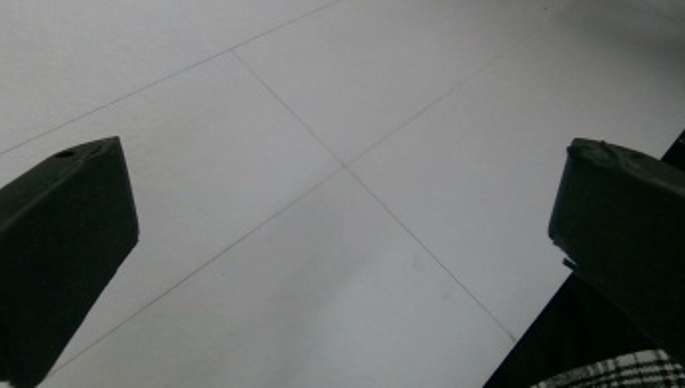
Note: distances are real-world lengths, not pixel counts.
[INFO] dist the point at (633,61) to the point at (539,11): 7.2 centimetres
[INFO] the point at (357,25) distance from viewpoint: 26.6 centimetres
[INFO] greater camera distance (the point at (521,303), the point at (57,199)): The point at (521,303)
[INFO] distance camera to the point at (255,23): 24.7 centimetres
[INFO] depth to the point at (633,61): 31.1 centimetres
[INFO] camera-to-point at (539,11) distance: 31.6 centimetres
[INFO] the point at (273,347) depth: 16.4 centimetres
